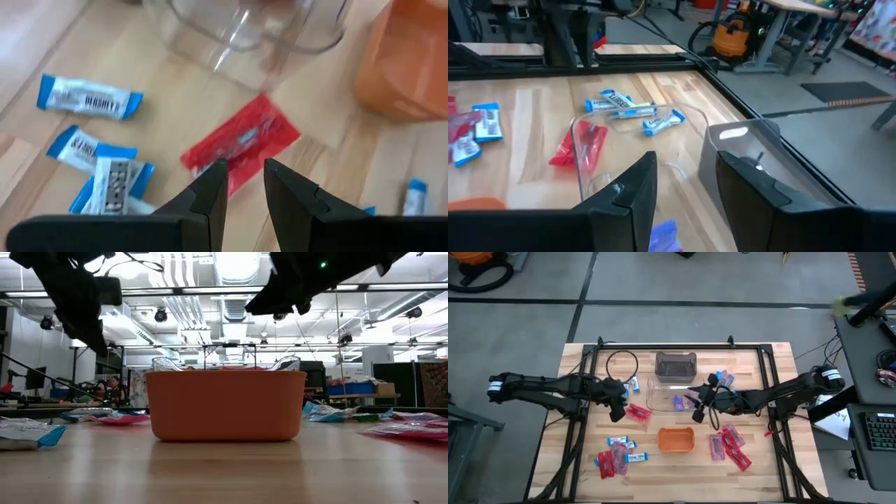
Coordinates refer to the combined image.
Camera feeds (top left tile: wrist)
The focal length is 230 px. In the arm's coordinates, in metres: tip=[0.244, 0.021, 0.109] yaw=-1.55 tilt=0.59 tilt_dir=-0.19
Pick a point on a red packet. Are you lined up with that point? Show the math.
Red packet: pixel (241, 142)
Going straight down, the gripper lands at: (219, 174)
Gap right in the image ≈ 0.022 m
Gap up in the image ≈ 0.032 m
Image right, in the arm's axes = (cos(yaw), sin(yaw)) = (cos(-1.55), sin(-1.55)) = (0.021, -1.000)
Image up, in the arm's axes = (-sin(yaw), cos(yaw)) = (1.000, 0.021)
Move = gap right × image right + gap up × image up = 0.022 × (0.021, -1.000) + 0.032 × (1.000, 0.021) = (0.032, -0.021) m
Goal = tip + move = (0.244, 0.021) + (0.032, -0.021) = (0.276, 0.000) m
Distance to move = √(0.032² + (-0.021)²) = 0.038 m
Lined up (within 0.02 m)? 0.038 ≥ 0.02, so no
